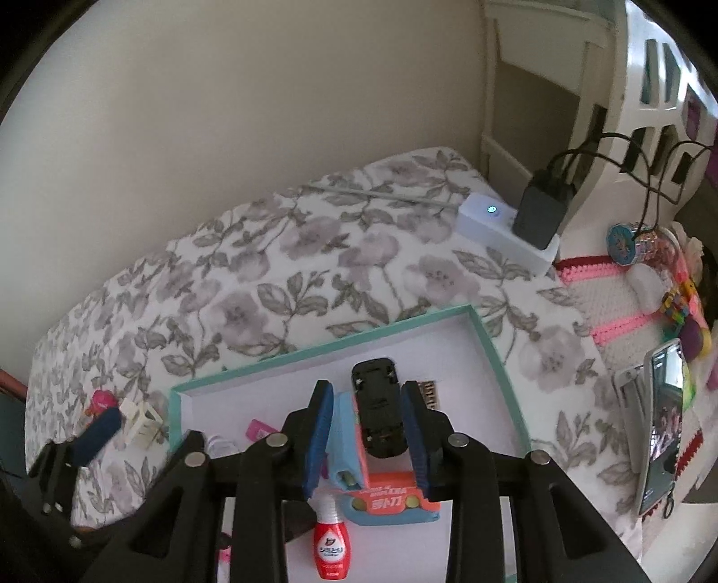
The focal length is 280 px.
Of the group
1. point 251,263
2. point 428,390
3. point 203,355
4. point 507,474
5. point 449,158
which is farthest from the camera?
point 449,158

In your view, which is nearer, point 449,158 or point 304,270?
point 304,270

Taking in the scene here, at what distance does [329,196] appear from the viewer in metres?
0.348

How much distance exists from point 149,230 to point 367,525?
0.544 meters

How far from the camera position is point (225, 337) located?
26.7 cm

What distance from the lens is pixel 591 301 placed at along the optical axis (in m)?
0.237

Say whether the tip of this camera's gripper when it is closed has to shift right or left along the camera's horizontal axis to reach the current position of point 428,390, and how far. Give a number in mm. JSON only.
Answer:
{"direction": "right", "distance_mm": 47}

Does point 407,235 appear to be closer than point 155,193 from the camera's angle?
Yes

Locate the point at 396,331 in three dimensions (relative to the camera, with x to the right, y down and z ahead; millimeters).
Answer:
(26, 13, 222)

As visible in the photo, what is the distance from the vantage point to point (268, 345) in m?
0.257

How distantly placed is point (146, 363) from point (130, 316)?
0.112 meters

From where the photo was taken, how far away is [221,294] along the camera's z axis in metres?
0.295

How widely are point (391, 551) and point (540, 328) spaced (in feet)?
0.766

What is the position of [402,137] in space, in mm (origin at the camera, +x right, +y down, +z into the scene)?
(63, -294, 385)

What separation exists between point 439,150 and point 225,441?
47.6cm

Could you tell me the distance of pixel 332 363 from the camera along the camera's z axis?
0.236 meters

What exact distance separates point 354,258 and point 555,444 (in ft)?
0.877

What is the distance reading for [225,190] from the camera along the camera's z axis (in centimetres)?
37.8

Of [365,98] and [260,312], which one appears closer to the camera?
[260,312]

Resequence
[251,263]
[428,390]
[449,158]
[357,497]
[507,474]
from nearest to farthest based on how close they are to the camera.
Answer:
1. [507,474]
2. [357,497]
3. [428,390]
4. [251,263]
5. [449,158]

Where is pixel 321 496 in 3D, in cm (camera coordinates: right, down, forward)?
(-3.4, 14.1, 18.2)

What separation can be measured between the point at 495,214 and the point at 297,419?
0.894ft

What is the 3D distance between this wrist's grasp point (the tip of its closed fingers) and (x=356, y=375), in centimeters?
7.5

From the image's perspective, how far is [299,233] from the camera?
0.320m

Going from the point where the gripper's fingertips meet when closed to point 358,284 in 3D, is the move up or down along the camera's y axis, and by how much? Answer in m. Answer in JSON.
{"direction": "up", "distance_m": 0.068}

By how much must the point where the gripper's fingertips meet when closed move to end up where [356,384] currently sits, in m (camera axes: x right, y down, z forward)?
(-0.007, 0.014, 0.071)

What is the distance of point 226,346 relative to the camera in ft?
0.861
